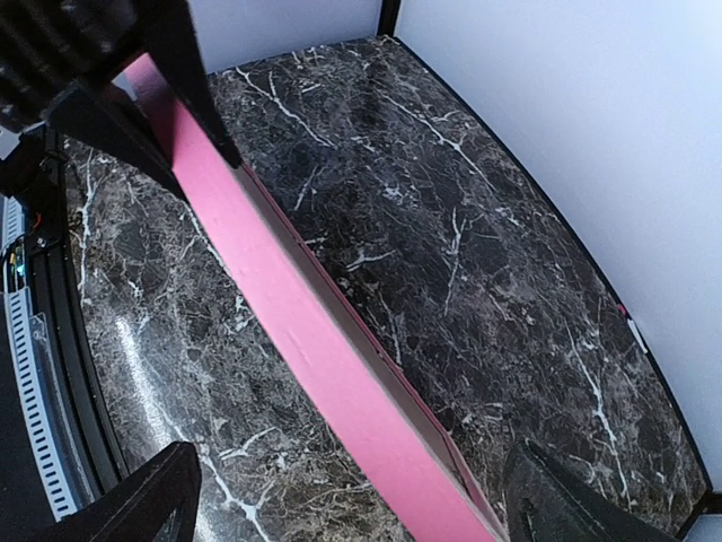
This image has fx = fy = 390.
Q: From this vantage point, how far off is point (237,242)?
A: 13.0 centimetres
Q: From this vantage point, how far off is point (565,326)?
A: 48.6 centimetres
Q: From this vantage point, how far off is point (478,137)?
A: 62.7 centimetres
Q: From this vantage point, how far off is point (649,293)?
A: 47.8 centimetres
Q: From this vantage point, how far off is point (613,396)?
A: 44.5 centimetres
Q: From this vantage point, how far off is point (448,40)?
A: 64.8 centimetres
